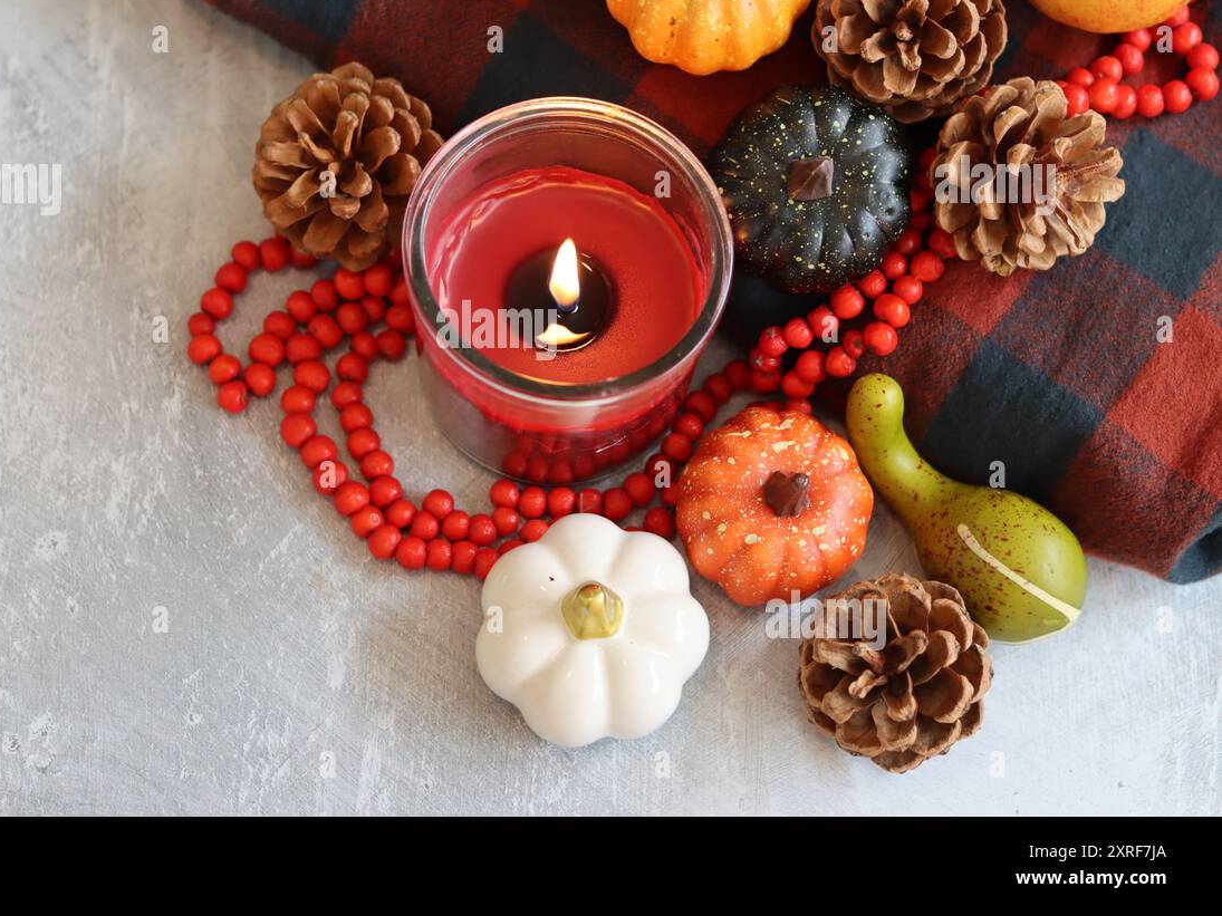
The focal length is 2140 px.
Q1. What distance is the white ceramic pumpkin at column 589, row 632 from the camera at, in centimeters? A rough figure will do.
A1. 54 centimeters

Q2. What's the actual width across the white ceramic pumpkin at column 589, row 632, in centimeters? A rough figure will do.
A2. 6 centimeters

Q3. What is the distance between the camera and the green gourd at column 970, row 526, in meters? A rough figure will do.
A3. 0.57 meters

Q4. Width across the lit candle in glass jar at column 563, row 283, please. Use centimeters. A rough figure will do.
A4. 8 centimeters

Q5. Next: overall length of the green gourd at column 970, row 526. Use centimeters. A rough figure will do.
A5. 8 centimeters

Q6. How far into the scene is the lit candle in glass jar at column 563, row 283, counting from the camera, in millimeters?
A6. 554 millimeters

